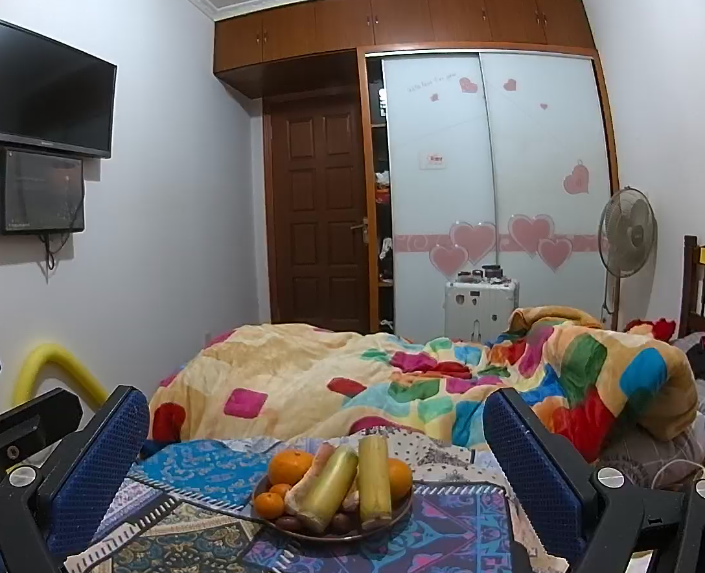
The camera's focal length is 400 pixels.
**i need the depth for the surface at (401, 310)
Round it.**
Maybe 2.4 metres.

**How far is the surface at (145, 248) from where the picture was taken? Round it.**
1.8 metres or so.

**The surface at (150, 509) or the surface at (293, 187): which one is farther away from the camera?**
the surface at (293, 187)

**Depth of the surface at (648, 168) from the viewer? Round it.**
1.6 metres from the camera.

**From where the camera sits, does the surface at (227, 338) lie nearer than the surface at (284, 531)?**
No.

**Q: distance between the surface at (145, 248) and the surface at (401, 310)? Round it.**
It's about 1.5 metres.

**Measure the straight-line distance from the surface at (227, 338) to the surface at (284, 531). Round it.**
0.8 metres or so.

